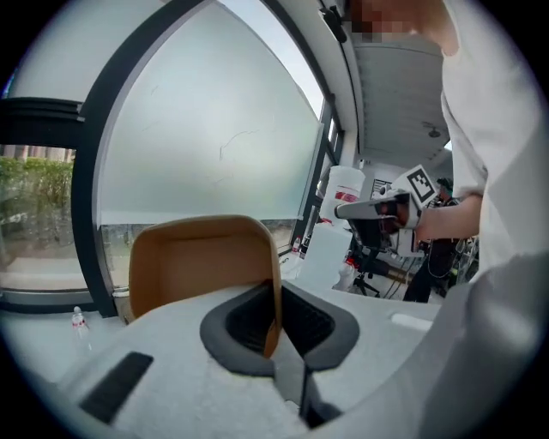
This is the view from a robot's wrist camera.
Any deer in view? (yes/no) No
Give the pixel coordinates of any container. (202, 261)
